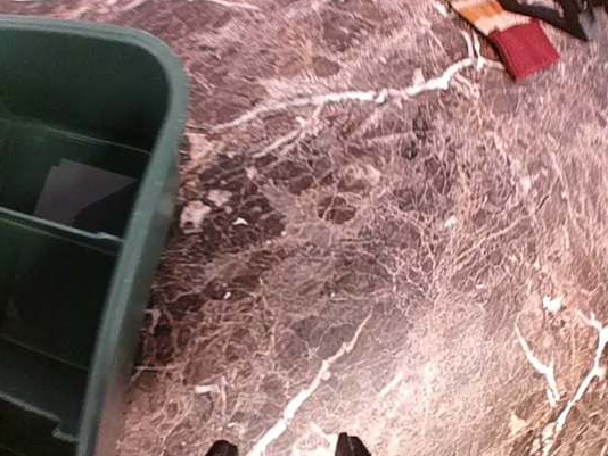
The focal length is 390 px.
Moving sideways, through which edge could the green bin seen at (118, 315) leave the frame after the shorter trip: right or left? left
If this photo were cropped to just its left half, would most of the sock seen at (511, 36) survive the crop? no
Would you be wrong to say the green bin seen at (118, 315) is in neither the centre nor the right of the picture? no
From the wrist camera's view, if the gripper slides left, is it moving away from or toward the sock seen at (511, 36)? away from
